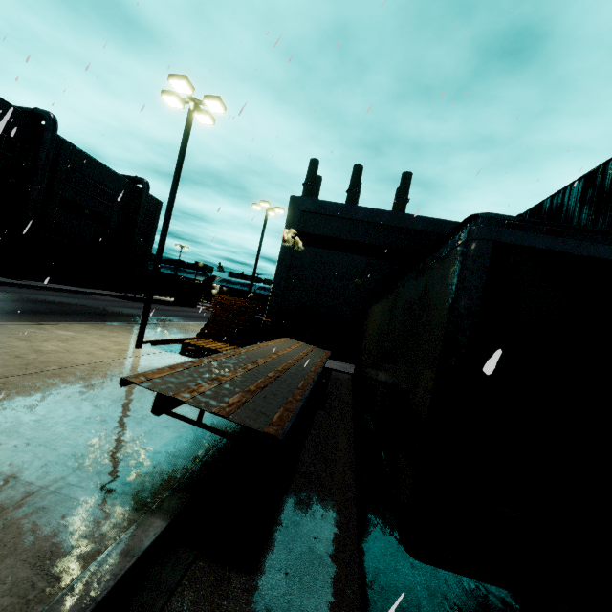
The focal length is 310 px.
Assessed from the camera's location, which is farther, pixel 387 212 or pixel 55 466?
pixel 387 212

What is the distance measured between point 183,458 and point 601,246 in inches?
227

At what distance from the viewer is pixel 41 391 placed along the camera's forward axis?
6258 millimetres

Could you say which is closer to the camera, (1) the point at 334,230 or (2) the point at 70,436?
(2) the point at 70,436

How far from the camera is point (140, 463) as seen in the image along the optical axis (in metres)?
4.56

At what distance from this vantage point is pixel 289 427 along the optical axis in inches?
151

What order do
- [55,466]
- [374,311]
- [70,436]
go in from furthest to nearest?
1. [374,311]
2. [70,436]
3. [55,466]

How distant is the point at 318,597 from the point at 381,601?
722 mm

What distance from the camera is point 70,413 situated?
5.61 meters

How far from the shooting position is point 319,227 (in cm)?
2233

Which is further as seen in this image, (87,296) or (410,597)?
(87,296)

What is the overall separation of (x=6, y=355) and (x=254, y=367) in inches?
269

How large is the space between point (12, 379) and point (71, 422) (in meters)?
2.58

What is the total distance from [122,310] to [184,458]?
79.1 ft

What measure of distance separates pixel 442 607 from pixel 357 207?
21162mm

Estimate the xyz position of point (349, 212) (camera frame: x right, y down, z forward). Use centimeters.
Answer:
(310, -665, 2183)

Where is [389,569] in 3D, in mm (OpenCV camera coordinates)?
(1068, 3363, 3906)

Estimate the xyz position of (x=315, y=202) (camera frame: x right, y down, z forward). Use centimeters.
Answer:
(66, -753, 2220)

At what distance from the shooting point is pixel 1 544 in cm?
286

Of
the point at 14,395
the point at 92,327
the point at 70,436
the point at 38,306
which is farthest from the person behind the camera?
the point at 38,306

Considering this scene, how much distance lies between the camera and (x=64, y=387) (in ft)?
22.0

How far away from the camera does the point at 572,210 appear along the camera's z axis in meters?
8.34

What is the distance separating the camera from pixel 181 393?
3.83 metres
